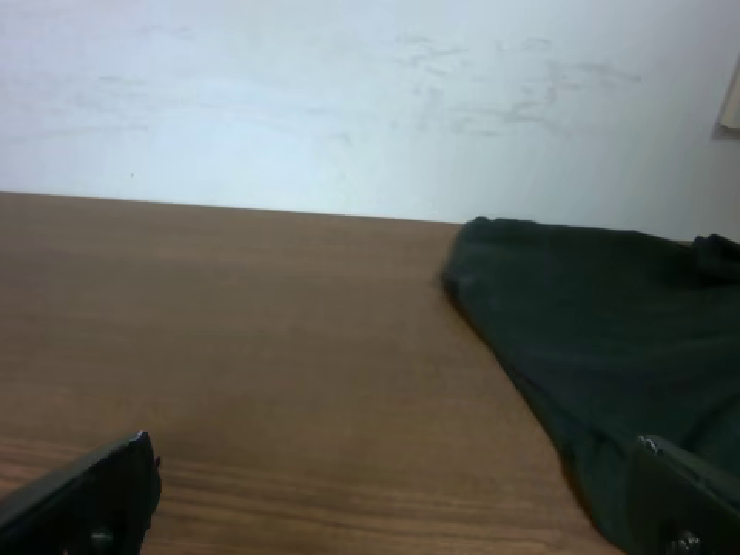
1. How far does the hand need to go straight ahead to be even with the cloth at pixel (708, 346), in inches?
~9.9 in
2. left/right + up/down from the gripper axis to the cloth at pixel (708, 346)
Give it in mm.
Right: 240 mm, down: 134 mm
